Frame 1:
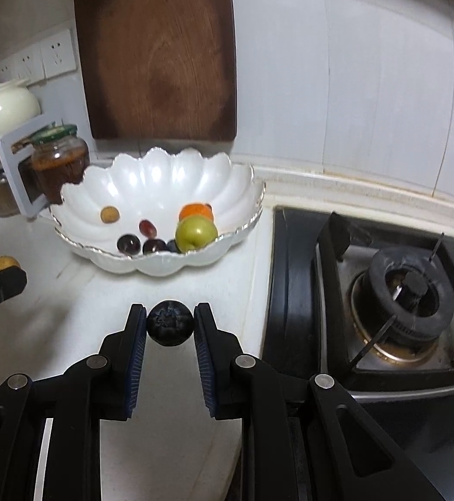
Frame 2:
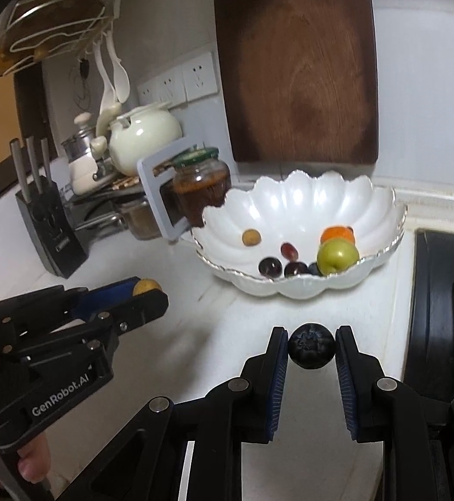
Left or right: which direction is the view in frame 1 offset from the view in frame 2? Right.
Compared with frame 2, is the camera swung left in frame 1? No.
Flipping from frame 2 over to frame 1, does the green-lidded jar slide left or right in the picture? Left.
